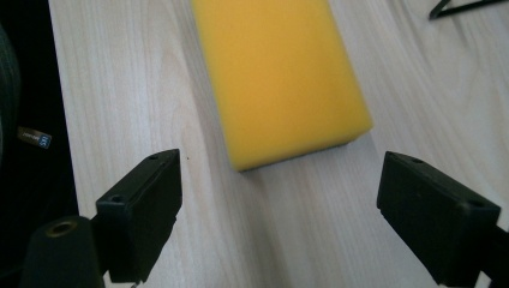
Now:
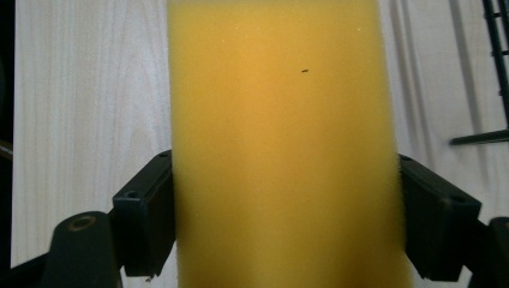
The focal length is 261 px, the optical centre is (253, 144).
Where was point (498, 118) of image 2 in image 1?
out of view
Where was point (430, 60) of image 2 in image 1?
out of view
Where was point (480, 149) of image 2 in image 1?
[455, 19]
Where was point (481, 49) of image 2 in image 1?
out of view
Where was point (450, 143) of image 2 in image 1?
[429, 18]
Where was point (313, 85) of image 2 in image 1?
out of view
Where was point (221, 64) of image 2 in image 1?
out of view
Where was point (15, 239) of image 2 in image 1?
[74, 156]
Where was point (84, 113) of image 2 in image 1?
[118, 45]
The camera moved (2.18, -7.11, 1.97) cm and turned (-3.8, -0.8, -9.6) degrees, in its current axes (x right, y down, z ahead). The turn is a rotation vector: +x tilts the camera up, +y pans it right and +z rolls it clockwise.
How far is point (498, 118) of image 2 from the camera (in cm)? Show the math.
Same point in image 1: out of view, so can't triangulate
Depth by eye ≈ 14.2 cm
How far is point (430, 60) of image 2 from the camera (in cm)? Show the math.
Same point in image 1: out of view, so can't triangulate
Depth by eye ≈ 14.6 cm
